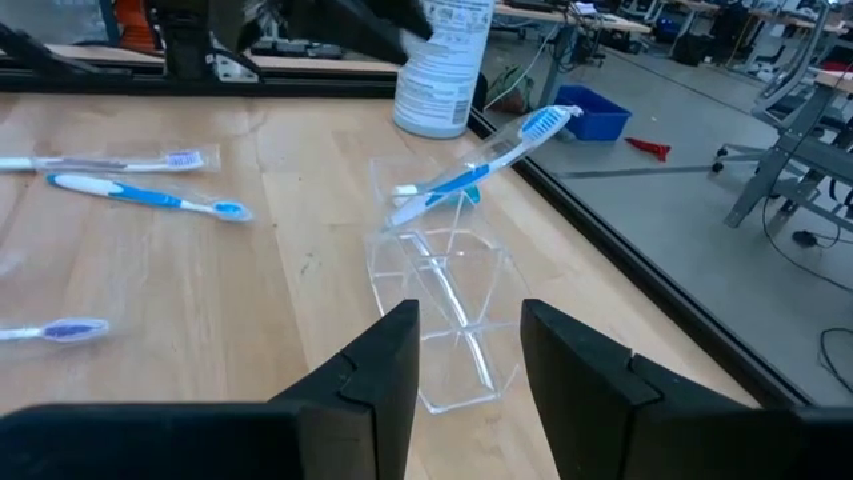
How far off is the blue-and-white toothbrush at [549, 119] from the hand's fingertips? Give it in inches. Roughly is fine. The blue-and-white toothbrush at [549, 119] is 8 in away.
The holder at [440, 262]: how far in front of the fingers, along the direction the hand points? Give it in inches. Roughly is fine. 10 in in the pointing direction.
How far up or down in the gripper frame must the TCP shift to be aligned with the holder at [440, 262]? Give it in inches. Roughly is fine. Shift 4 in down.
